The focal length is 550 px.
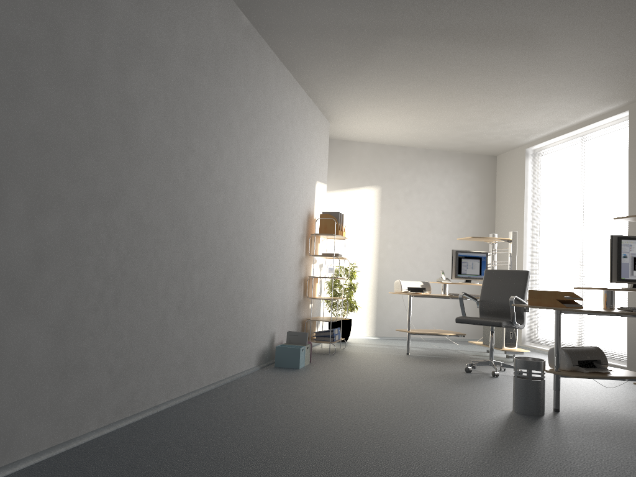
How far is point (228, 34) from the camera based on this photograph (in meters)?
4.24

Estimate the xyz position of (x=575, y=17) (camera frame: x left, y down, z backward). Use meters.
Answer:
(-2.02, -1.73, -4.32)

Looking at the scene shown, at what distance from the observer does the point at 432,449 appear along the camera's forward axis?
2858 millimetres

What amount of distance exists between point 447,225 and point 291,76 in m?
3.99

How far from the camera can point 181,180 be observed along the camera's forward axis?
360cm

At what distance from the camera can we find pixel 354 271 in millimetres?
7864

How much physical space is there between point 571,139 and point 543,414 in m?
4.80

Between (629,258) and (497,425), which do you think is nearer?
(497,425)

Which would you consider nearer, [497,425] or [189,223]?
[497,425]

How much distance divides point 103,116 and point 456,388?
342 cm

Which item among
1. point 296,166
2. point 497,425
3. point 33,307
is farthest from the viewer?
point 296,166

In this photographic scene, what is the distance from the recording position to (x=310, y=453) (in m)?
2.70

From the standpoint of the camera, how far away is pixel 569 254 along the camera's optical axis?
7156 mm

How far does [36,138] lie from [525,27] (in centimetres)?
385

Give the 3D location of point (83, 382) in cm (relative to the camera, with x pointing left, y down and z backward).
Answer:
(115, 71, -271)

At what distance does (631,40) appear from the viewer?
4.66 m

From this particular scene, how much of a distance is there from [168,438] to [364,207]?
236 inches

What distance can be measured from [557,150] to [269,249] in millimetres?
4735

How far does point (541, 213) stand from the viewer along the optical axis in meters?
8.01

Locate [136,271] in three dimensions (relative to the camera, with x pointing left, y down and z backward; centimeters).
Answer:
(103, 19, -313)

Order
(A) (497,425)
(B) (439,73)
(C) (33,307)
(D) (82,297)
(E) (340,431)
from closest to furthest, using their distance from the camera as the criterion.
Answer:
(C) (33,307)
(D) (82,297)
(E) (340,431)
(A) (497,425)
(B) (439,73)

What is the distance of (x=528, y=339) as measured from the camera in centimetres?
800

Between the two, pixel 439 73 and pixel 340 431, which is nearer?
pixel 340 431
